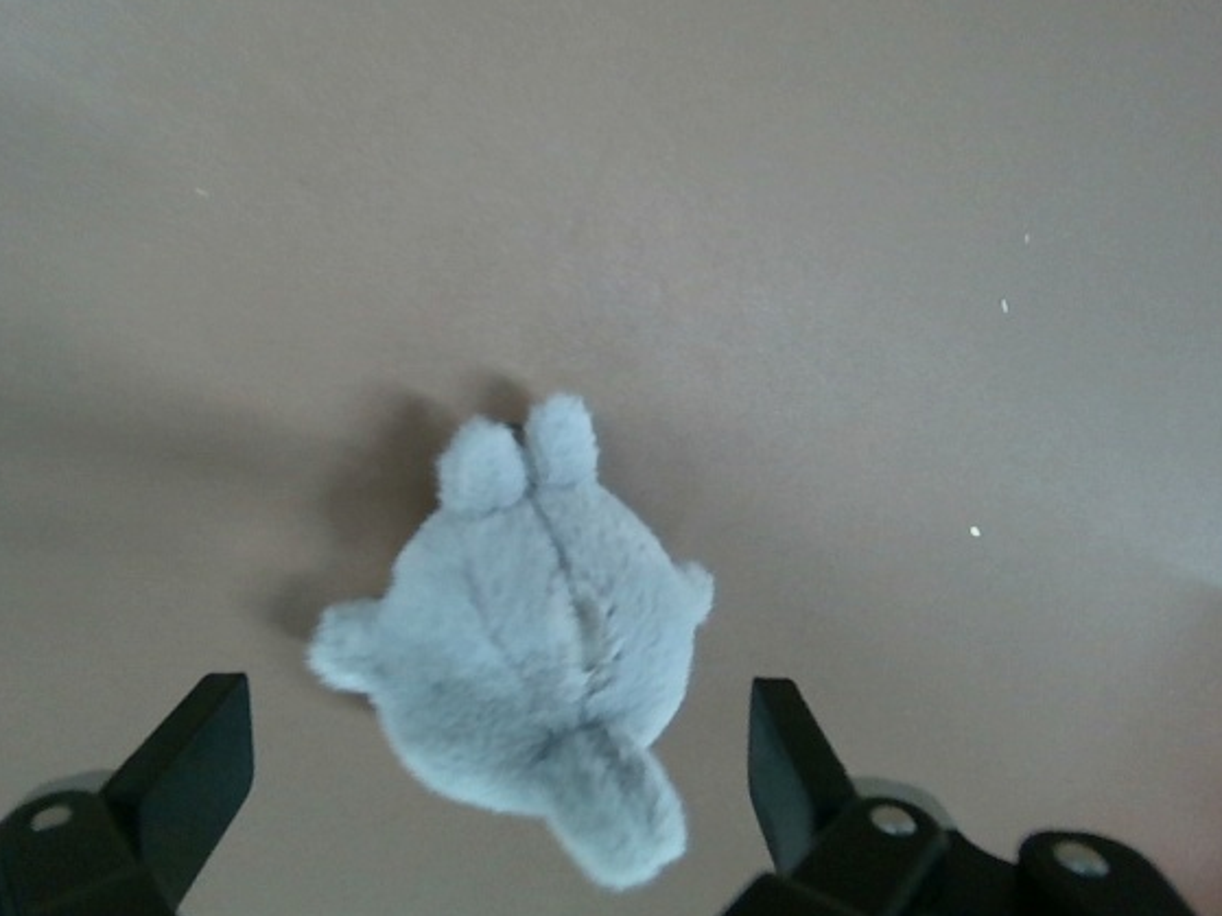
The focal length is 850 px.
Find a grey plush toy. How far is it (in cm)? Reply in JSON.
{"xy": [519, 659], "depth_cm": 20.2}
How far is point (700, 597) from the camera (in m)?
0.239
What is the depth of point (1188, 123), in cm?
30.5
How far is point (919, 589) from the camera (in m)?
0.314
